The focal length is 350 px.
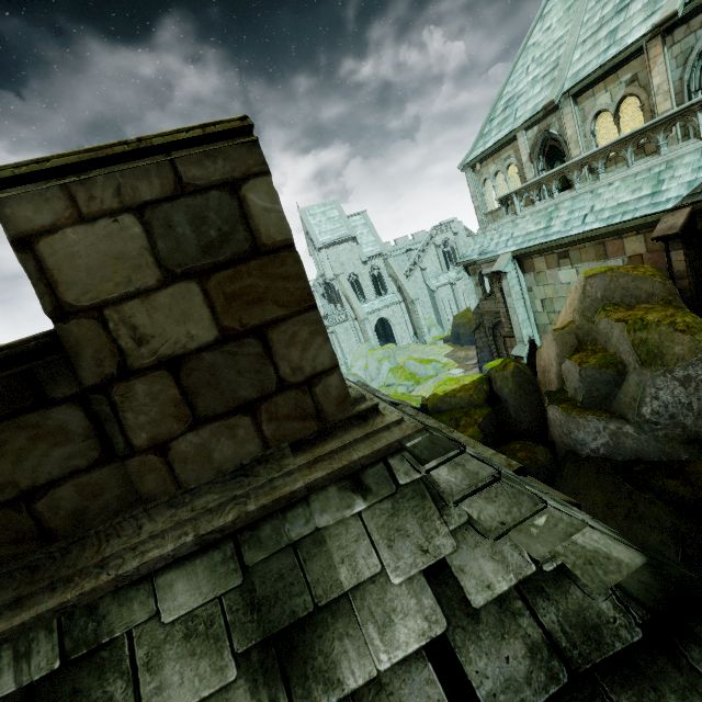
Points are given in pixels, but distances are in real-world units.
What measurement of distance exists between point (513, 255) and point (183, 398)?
17063 millimetres

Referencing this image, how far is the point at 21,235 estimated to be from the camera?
174cm

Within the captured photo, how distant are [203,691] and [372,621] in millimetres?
823

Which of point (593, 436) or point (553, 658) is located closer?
point (553, 658)

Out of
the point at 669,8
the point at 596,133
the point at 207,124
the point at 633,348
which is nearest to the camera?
the point at 207,124

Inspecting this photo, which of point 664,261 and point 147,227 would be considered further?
point 664,261

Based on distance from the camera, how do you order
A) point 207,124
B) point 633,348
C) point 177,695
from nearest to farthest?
point 177,695, point 207,124, point 633,348

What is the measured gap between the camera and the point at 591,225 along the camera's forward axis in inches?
488

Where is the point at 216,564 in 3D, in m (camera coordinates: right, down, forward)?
(-0.71, 1.12, 1.85)

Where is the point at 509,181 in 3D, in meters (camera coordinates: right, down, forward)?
(8.75, -9.35, 19.38)

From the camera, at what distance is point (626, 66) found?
41.7ft

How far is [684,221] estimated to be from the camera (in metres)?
9.55

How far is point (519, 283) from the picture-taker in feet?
54.1

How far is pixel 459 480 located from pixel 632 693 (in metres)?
1.13

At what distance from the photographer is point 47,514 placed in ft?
6.17

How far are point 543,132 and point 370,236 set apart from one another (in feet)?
103

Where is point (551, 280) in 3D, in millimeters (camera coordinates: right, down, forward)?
(8626, -3049, 15125)

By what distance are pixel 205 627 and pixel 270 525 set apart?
0.52 metres

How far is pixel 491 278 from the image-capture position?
1845cm

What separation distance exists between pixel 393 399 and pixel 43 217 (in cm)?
622

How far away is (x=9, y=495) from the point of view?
183 centimetres

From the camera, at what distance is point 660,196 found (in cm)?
1043

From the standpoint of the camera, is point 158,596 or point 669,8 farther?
point 669,8
